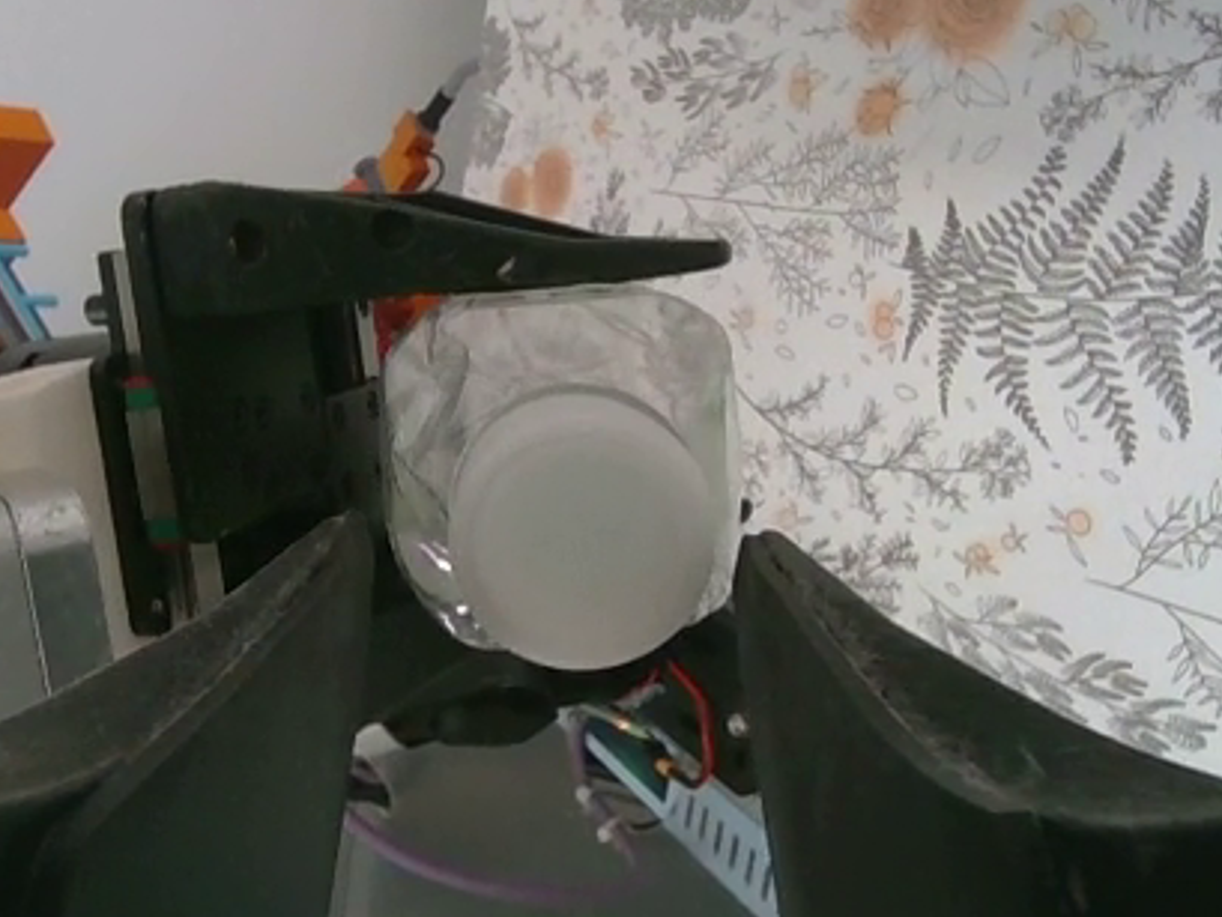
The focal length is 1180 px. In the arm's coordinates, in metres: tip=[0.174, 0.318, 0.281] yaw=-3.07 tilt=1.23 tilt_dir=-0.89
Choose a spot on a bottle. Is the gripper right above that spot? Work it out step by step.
Bottle: at (563, 422)
Going straight down, the gripper lands at: (550, 546)
Offset right in the image ≈ 0.010 m
Offset up in the image ≈ 0.016 m
Image right, in the arm's axes = (cos(yaw), sin(yaw)) = (cos(-3.07), sin(-3.07)) = (-0.997, -0.072)
Image up, in the arm's axes = (-sin(yaw), cos(yaw)) = (0.072, -0.997)
Move = offset right × image right + offset up × image up = 0.010 × (-0.997, -0.072) + 0.016 × (0.072, -0.997) = (-0.009, -0.017) m
Target = tip + move = (0.174, 0.318) + (-0.009, -0.017) = (0.165, 0.301) m
Distance to move = √((-0.009)² + (-0.017)²) = 0.019 m
Lined up (within 0.02 m)? 0.019 < 0.02, so yes
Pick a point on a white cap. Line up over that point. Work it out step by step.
White cap: at (581, 542)
Going straight down, the gripper lands at: (550, 546)
Offset right in the image ≈ 0.009 m
Offset up in the image ≈ 0.001 m
Image right, in the arm's axes = (cos(yaw), sin(yaw)) = (cos(-3.07), sin(-3.07)) = (-0.997, -0.072)
Image up, in the arm's axes = (-sin(yaw), cos(yaw)) = (0.072, -0.997)
Move = offset right × image right + offset up × image up = 0.009 × (-0.997, -0.072) + 0.001 × (0.072, -0.997) = (-0.009, -0.002) m
Target = tip + move = (0.174, 0.318) + (-0.009, -0.002) = (0.165, 0.316) m
Distance to move = √((-0.009)² + (-0.002)²) = 0.009 m
Lined up before the move (within 0.02 m)? 0.009 < 0.02, so yes
